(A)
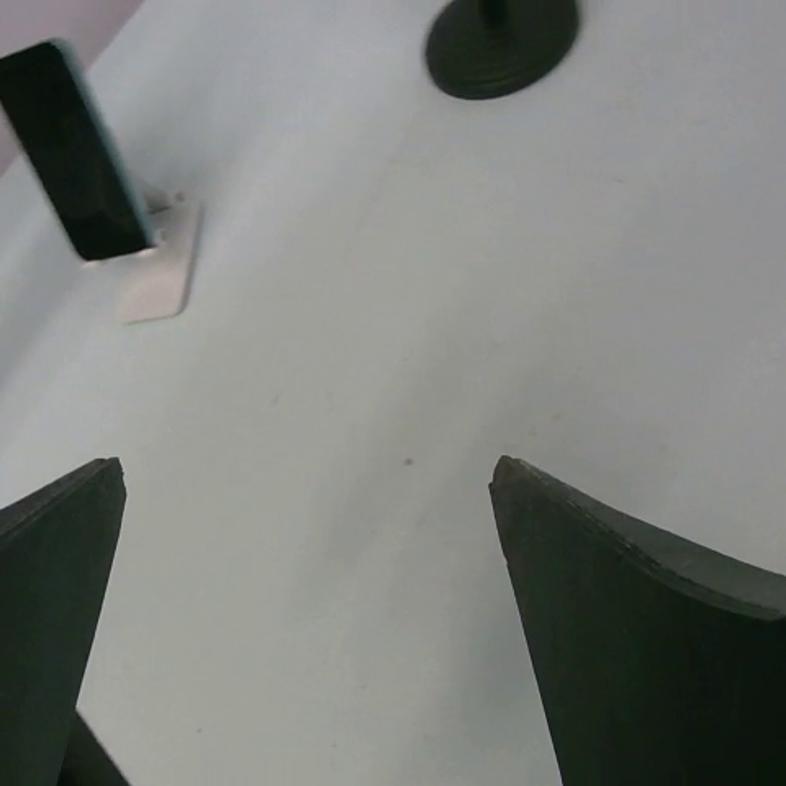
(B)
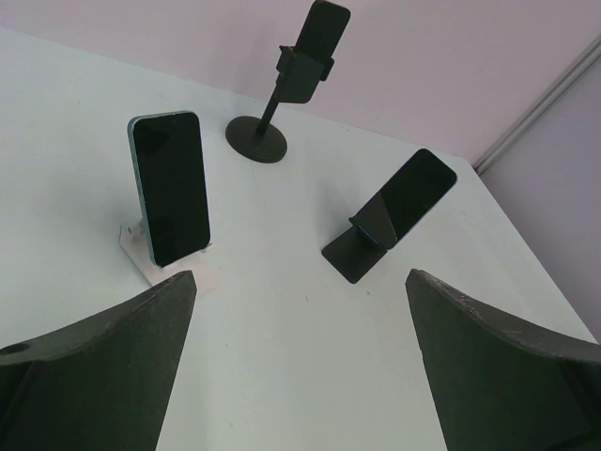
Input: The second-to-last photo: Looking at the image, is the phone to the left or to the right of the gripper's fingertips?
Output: left
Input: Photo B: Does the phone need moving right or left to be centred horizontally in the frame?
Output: right
